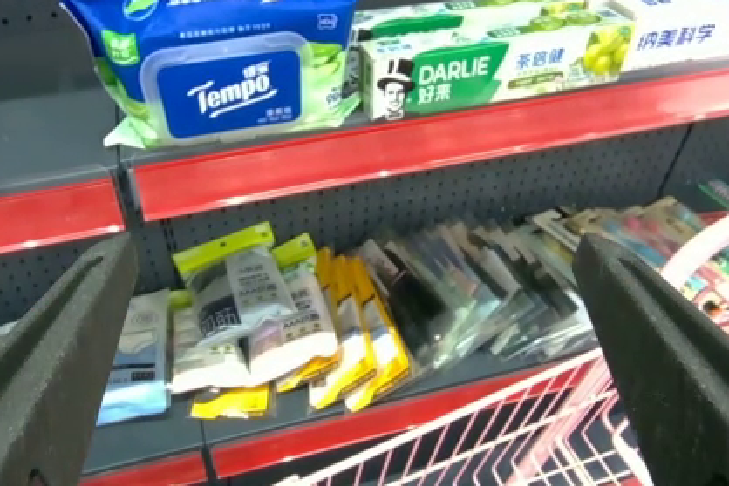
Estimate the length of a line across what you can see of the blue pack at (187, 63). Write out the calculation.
Physical size ≈ 16.9 cm
Opposite edges: (98, 72), (346, 48)
Size in the image = sqrt((346 - 98)^2 + (72 - 48)^2) = 249 px
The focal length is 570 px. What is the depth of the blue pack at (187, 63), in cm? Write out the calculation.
Depth = focal length * physical size / size in the image = 570 * 16.9 / 249 = 38.7 cm
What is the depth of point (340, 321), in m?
0.774
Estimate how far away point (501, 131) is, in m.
0.466
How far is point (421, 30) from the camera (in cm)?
46.4
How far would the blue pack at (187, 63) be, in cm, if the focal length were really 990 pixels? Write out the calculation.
Depth = focal length * physical size / size in the image = 990 * 16.9 / 249 = 67.2 cm
